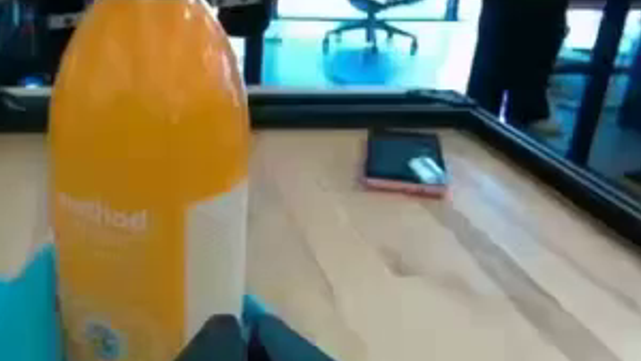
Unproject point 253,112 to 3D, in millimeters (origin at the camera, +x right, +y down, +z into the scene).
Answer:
(-75, -74, 760)

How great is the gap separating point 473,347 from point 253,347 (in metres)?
0.34

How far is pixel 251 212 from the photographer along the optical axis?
0.55 metres

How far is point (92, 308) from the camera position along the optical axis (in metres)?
0.28

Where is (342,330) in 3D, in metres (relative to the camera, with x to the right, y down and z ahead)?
(0.012, 0.088, 0.409)

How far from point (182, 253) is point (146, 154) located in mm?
43

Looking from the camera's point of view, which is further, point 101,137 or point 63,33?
point 63,33

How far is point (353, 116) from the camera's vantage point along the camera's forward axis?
2.571 feet

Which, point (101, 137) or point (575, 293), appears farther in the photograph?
point (575, 293)

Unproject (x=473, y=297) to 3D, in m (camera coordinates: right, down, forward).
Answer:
(0.095, 0.076, 0.461)

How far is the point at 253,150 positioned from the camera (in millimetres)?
693

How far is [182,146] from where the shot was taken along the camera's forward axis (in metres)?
0.26

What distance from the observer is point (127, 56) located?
0.810 feet

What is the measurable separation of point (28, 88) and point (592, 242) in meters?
0.64

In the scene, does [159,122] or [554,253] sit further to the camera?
[554,253]

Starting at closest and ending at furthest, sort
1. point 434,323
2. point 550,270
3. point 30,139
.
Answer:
point 434,323 → point 550,270 → point 30,139

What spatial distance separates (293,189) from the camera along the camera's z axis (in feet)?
2.00

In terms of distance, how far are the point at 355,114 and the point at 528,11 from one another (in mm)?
2214

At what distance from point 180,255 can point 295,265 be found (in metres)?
0.21

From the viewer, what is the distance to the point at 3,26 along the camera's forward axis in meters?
2.34

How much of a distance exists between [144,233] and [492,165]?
19.76 inches

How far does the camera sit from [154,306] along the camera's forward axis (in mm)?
275

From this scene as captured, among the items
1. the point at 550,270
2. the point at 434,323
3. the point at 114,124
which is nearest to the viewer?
the point at 114,124
